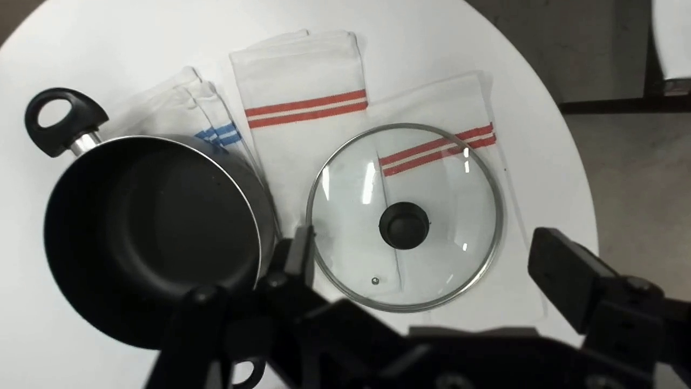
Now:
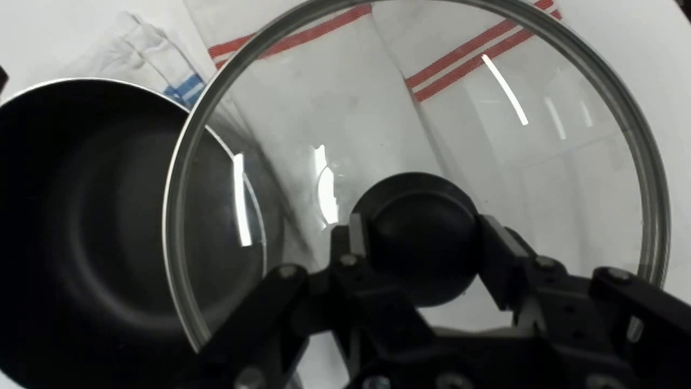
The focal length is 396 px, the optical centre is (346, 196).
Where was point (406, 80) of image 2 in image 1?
[379, 159]
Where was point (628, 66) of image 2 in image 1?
[529, 183]
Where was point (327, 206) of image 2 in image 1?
hidden
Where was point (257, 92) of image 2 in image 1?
[274, 145]
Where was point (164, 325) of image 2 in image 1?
[180, 291]
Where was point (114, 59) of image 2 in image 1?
[175, 99]
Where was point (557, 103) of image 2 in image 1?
[478, 198]
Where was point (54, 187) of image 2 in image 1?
[118, 184]
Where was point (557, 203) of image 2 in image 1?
[463, 263]
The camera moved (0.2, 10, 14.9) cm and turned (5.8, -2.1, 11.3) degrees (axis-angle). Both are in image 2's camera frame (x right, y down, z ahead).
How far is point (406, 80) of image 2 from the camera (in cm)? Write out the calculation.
Same point in image 1: (379, 159)
Lens distortion: small
Corrected for the turn = (379, 159) rotated by (-5.8, 2.1, -11.3) degrees = (389, 192)
Parallax in y = 192 - 80 = 112 px
Pixels from centre = 192 - 196 = -4 px
Depth = (focal length · move down - pixels from centre · move ahead) / parallax = (396 · 10 - (-4) · 14.9) / 112 = (3960 - (-59.6)) / 112 = 4019.6 / 112 = 35.9 cm
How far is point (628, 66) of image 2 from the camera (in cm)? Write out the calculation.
Same point in image 1: (529, 183)
Lens distortion: small
Corrected for the turn = (529, 183) rotated by (-5.8, 2.1, -11.3) degrees = (544, 185)
Parallax in y = 185 - 66 = 119 px
Pixels from centre = 185 - 196 = -11 px
Depth = (focal length · move down - pixels from centre · move ahead) / parallax = (396 · 10 - (-11) · 14.9) / 119 = (3960 - (-163.9)) / 119 = 4123.9 / 119 = 34.7 cm
